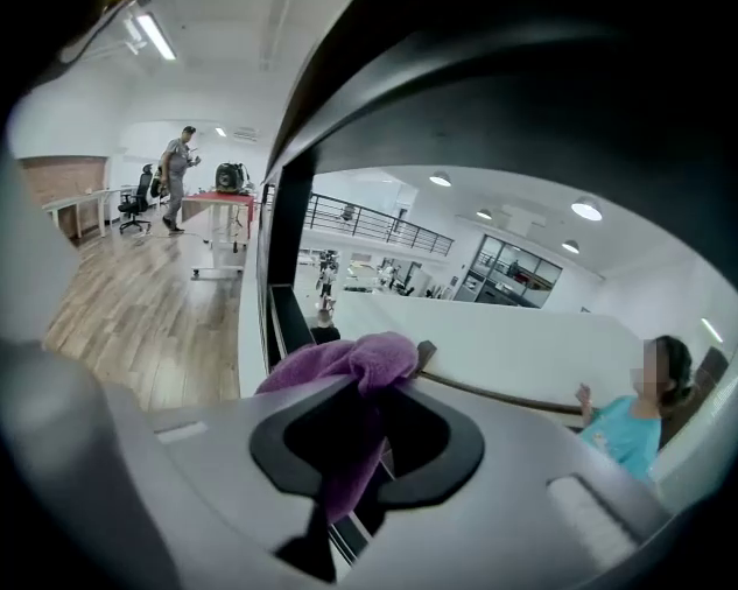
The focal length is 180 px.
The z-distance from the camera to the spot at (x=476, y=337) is 1.34 metres.
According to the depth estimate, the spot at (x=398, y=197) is 5.94 metres from the camera.
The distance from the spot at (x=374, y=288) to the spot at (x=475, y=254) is 4.38 metres.
